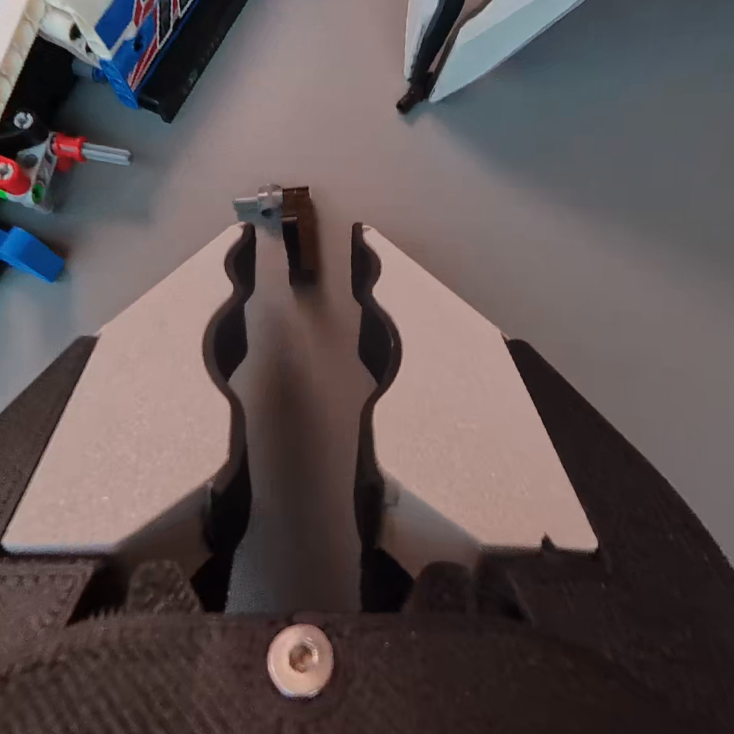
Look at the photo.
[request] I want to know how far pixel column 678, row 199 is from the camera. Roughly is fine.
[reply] ~17 cm
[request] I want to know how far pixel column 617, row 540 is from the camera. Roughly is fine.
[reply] ~7 cm
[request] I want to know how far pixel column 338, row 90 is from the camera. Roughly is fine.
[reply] ~17 cm
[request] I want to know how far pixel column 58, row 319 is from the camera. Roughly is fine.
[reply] ~16 cm
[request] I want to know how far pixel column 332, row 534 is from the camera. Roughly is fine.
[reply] ~15 cm
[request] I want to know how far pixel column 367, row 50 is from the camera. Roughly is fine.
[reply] ~18 cm
